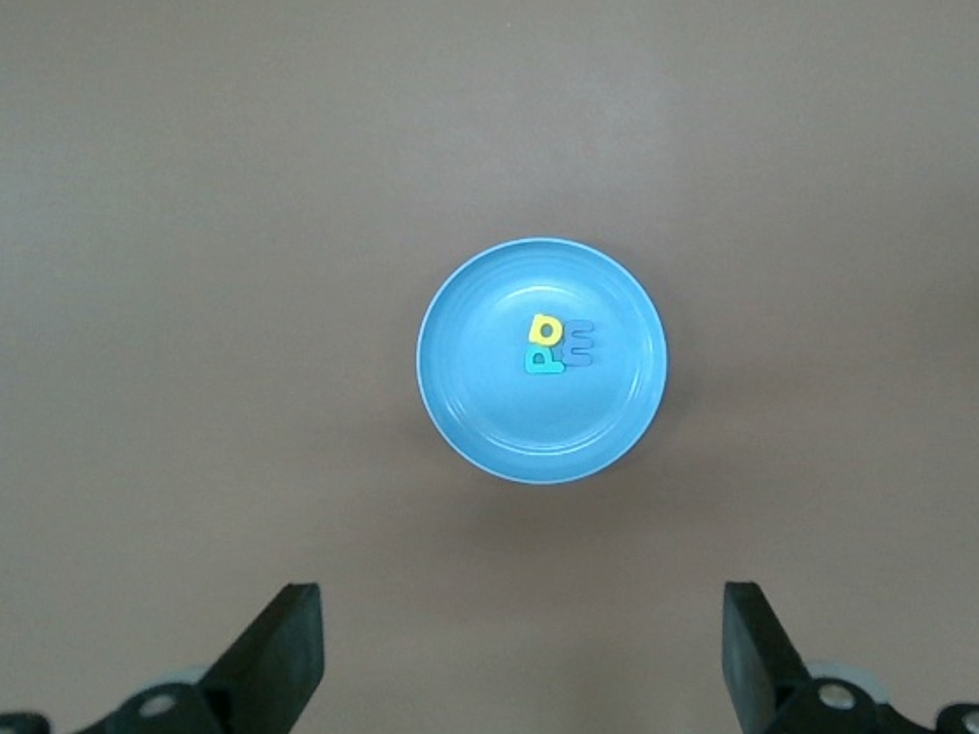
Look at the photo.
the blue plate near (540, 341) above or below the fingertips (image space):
above
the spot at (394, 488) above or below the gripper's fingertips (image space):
above
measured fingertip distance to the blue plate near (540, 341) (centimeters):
39.1
